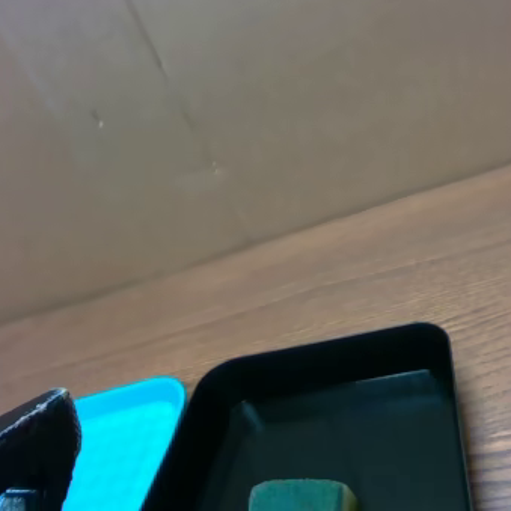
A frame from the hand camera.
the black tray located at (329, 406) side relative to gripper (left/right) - right
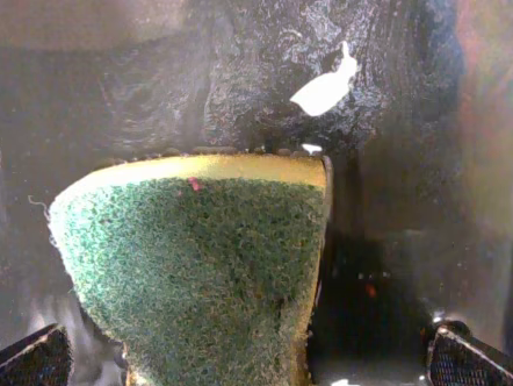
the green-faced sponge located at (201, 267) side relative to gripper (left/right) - left
